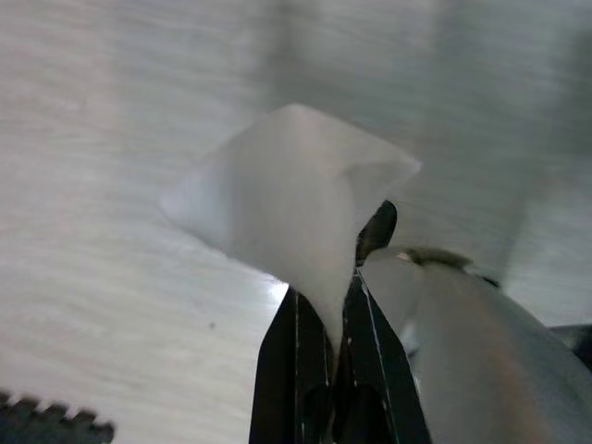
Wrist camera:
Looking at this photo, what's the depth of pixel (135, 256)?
62.8 centimetres
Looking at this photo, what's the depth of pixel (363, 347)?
6.9 centimetres
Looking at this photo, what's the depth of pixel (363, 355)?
6.8 centimetres
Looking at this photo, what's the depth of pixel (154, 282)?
63.3 centimetres
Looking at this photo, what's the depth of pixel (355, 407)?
7.0 centimetres
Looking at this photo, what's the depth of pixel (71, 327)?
66.0 centimetres
